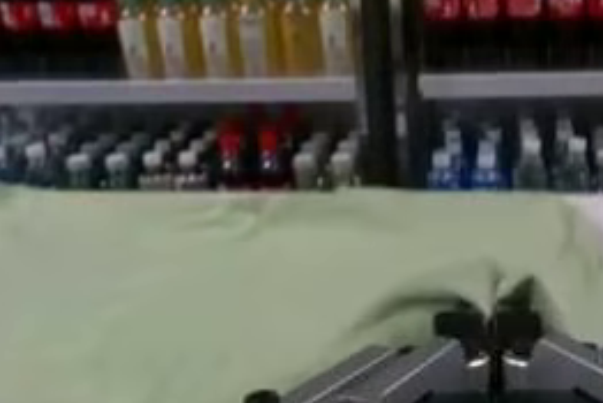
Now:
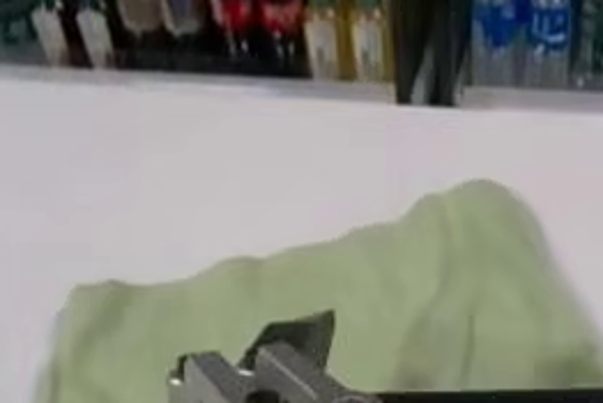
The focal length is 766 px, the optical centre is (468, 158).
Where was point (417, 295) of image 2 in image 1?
[385, 262]
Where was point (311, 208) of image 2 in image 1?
[328, 236]
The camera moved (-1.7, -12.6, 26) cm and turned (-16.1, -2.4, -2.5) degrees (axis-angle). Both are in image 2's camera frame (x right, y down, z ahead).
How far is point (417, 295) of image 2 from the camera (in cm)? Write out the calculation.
Same point in image 1: (385, 262)
Lens distortion: small
Corrected for the turn = (385, 262) rotated by (16.1, 2.4, 2.5) degrees = (418, 42)
Shift in y = 42 - 295 = -253 px
Pixels from centre = 42 - 158 = -116 px
Depth = (focal length × move down - pixels from centre × move ahead) / shift = (766 × (-12.6) - (-116) × 26) / (-253) = (-9651.6 - (-3016)) / (-253) = -6635.6 / (-253) = 26.2 cm
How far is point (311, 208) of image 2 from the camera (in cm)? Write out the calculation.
Same point in image 1: (328, 236)
Lens distortion: small
Corrected for the turn = (328, 236) rotated by (16.1, 2.4, 2.5) degrees = (361, 14)
Shift in y = 14 - 208 = -194 px
Pixels from centre = 14 - 158 = -144 px
Depth = (focal length × move down - pixels from centre × move ahead) / shift = (766 × (-12.6) - (-144) × 26) / (-194) = (-9651.6 - (-3744)) / (-194) = -5907.6 / (-194) = 30.5 cm
